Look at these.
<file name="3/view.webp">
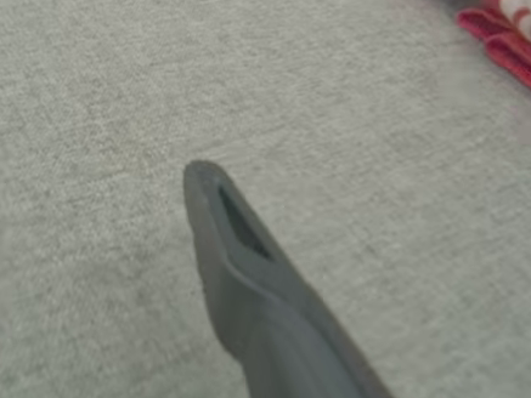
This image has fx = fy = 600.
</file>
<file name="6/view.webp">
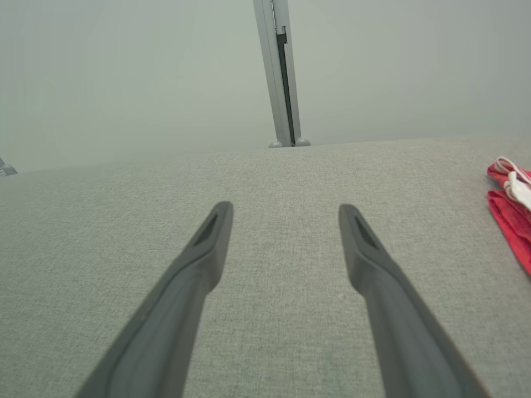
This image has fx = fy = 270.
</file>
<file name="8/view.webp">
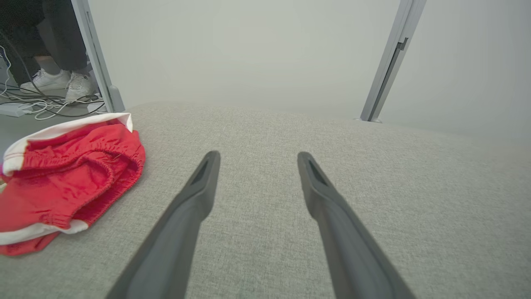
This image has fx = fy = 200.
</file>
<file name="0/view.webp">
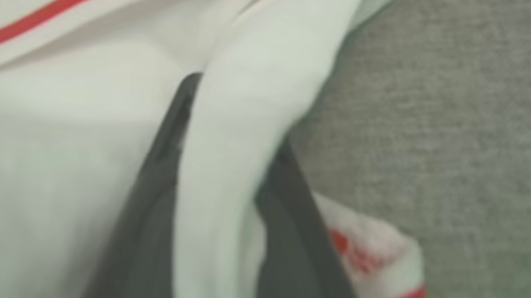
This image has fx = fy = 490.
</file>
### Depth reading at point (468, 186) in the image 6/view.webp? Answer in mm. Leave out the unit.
252

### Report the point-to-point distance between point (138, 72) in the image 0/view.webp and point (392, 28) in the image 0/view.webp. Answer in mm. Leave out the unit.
52

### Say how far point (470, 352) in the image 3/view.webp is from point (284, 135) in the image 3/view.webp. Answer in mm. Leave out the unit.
60

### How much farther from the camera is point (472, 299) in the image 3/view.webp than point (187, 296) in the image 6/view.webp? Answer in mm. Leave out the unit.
69

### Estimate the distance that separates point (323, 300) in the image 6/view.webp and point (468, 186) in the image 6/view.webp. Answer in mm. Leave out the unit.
197

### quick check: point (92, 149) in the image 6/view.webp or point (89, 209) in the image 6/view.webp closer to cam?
point (89, 209) in the image 6/view.webp

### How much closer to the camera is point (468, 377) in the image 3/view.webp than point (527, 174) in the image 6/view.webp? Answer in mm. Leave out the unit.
97

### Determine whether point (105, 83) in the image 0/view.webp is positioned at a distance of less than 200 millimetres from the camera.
Yep.

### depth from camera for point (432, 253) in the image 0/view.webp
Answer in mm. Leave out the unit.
80

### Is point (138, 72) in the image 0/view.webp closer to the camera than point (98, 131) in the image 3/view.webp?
Yep.

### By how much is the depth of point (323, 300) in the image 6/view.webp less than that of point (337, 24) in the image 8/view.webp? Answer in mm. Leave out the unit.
386

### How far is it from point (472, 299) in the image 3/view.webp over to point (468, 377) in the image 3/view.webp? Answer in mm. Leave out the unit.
18

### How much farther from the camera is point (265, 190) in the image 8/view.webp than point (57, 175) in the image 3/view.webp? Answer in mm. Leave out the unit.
107

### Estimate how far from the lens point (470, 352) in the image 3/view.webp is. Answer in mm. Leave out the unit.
131

